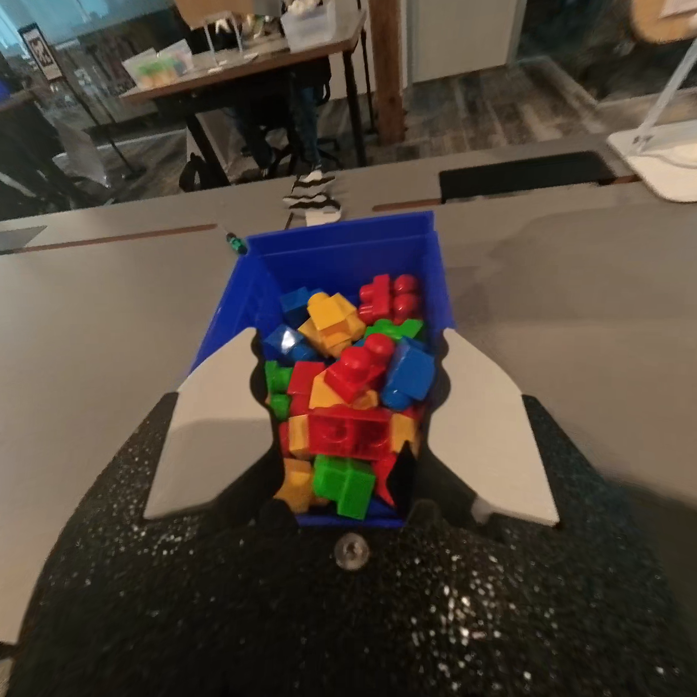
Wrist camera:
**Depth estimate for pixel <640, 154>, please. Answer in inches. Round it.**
Pixel <640, 154> lies at roughly 18 in from the camera.

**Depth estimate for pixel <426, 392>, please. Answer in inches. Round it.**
Pixel <426, 392> lies at roughly 9 in from the camera.

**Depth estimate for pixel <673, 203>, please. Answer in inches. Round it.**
Pixel <673, 203> lies at roughly 15 in from the camera.

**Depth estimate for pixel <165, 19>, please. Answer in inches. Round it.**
Pixel <165, 19> lies at roughly 116 in from the camera.

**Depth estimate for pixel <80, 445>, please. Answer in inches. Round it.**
Pixel <80, 445> lies at roughly 13 in from the camera.

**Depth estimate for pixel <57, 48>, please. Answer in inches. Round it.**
Pixel <57, 48> lies at roughly 125 in from the camera.

